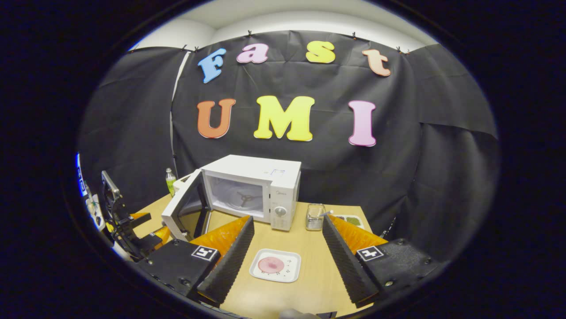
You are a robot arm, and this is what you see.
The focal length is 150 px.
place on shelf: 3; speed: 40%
Camera-to-point at (271, 264) range? Answer: 0.356 meters, roughly.
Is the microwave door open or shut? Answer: The microwave door is open.
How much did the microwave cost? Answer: Can't tell from the photo
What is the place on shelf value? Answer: The place on shelf value is 3.
Pixel (305, 263) is it farther from camera than pixel (314, 156)? Answer: No.
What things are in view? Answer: Microwave, table, plate, colorful letters, black curtain, gripper fingers
